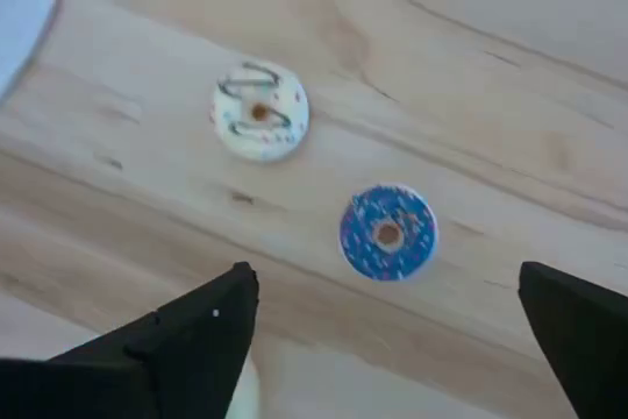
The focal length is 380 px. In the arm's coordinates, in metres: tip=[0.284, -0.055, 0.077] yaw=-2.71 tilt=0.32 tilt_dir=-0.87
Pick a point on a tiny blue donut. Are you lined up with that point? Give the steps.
Tiny blue donut: pixel (387, 234)
Spot straight below the gripper: (389, 241)
Gap right in the image ~ -0.001 m
Gap up in the image ~ 0.004 m
Image right, in the arm's axes = (cos(yaw), sin(yaw)) = (cos(-2.71), sin(-2.71)) = (-0.908, -0.418)
Image up, in the arm's axes = (-sin(yaw), cos(yaw)) = (0.418, -0.908)
Move = gap right * image right + gap up * image up = -0.001 * (-0.908, -0.418) + 0.004 * (0.418, -0.908) = (0.003, -0.003) m
Goal = tip + move = (0.284, -0.055) + (0.003, -0.003) = (0.287, -0.058) m
Length of the move = sqrt(0.003**2 + (-0.003)**2) = 0.004 m
Lined up (within 0.02 m)? 0.004 < 0.02, so yes
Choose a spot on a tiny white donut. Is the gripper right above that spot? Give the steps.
Tiny white donut: pixel (262, 112)
Spot straight below the gripper: (389, 241)
Gap right in the image ~ -0.063 m
Gap up in the image ~ 0.063 m
Image right, in the arm's axes = (cos(yaw), sin(yaw)) = (cos(-2.71), sin(-2.71)) = (-0.908, -0.418)
Image up, in the arm's axes = (-sin(yaw), cos(yaw)) = (0.418, -0.908)
Move = gap right * image right + gap up * image up = -0.063 * (-0.908, -0.418) + 0.063 * (0.418, -0.908) = (0.084, -0.031) m
Goal = tip + move = (0.284, -0.055) + (0.084, -0.031) = (0.368, -0.086) m
Length of the move = sqrt(0.084**2 + (-0.031)**2) = 0.090 m
Lined up (within 0.02 m)? 0.090 >= 0.02, so no
